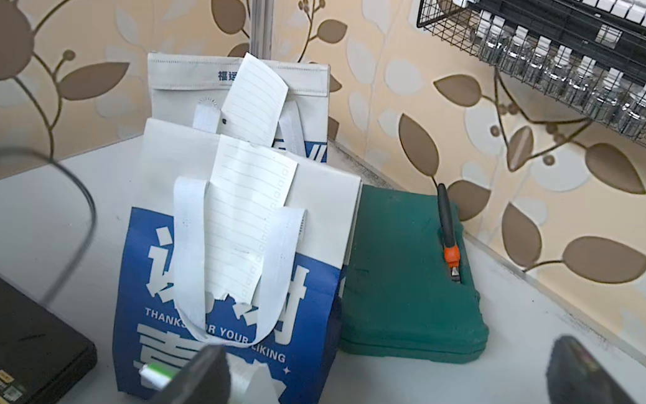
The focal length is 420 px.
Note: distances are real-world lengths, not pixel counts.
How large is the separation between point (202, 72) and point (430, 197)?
0.397 meters

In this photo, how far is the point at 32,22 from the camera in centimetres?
65.0

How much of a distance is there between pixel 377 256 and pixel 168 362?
0.878 ft

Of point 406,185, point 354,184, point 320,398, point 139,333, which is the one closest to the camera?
point 354,184

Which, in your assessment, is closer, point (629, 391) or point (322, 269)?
point (322, 269)

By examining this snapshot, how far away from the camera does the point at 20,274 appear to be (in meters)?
0.591

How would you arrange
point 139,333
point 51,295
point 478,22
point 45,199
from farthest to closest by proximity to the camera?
1. point 45,199
2. point 51,295
3. point 139,333
4. point 478,22

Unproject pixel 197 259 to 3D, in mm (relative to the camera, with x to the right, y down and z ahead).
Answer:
(-108, 44, 406)

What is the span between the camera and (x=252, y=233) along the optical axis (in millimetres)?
396

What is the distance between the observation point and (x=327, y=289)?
0.387m

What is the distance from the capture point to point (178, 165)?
0.394 metres

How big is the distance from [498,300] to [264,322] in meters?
0.379

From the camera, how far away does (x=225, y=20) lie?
85.5 cm

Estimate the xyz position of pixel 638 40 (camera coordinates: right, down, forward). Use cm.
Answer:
(27.4, -12.9, 31.4)

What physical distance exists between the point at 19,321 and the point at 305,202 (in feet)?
1.148

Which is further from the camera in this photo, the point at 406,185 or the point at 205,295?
the point at 406,185

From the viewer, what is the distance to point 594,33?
337mm

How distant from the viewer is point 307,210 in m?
0.382

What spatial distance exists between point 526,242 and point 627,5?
41.3cm

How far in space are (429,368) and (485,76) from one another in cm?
38.5

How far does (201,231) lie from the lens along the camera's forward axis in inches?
15.61

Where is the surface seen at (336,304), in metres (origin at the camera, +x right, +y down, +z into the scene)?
(0.017, 0.087, 0.418)

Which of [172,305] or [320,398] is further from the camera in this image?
[320,398]
